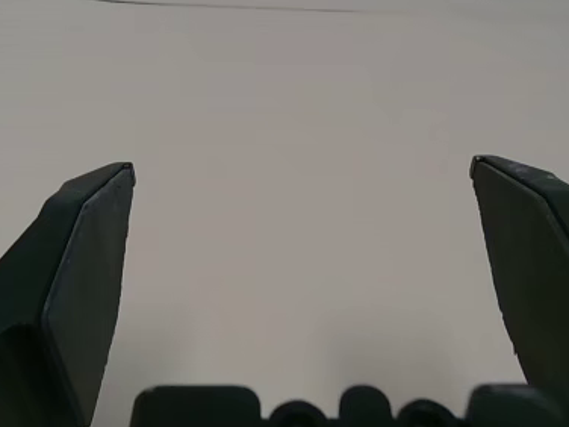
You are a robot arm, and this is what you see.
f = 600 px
### Which is farther from the spot the photo was taken from, the surface at 289,317 or the surface at 197,56? Tell me briefly.
Looks like the surface at 197,56.

### For my depth test, please say which of the surface at 545,138 and the surface at 174,252 is the farther object. Tell me briefly.
Farther: the surface at 545,138

### Distance of the surface at 289,317 relative to the surface at 185,85? Tell me briefly.
Around 14.6 centimeters, point to point.

### Less than 20 centimeters between the lens and the surface at 233,105?
No.

### how far the surface at 174,252 from the surface at 50,365
Tell me briefly.
Just about 11.8 centimeters.

### Please give distance of the surface at 197,56 from the surface at 545,138. Tell me briefly.
Somewhere around 17.8 centimeters.

